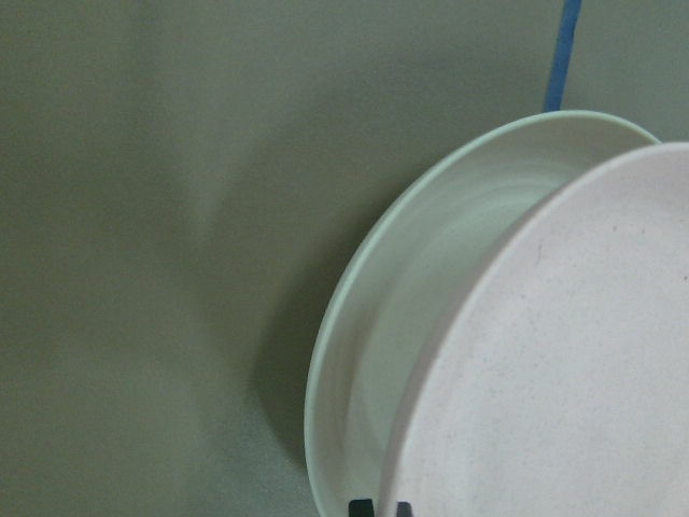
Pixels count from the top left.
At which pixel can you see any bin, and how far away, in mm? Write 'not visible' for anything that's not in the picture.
not visible

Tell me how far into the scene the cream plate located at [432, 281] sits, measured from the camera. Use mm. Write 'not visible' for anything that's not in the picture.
Approximately 204 millimetres.

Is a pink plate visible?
Yes.

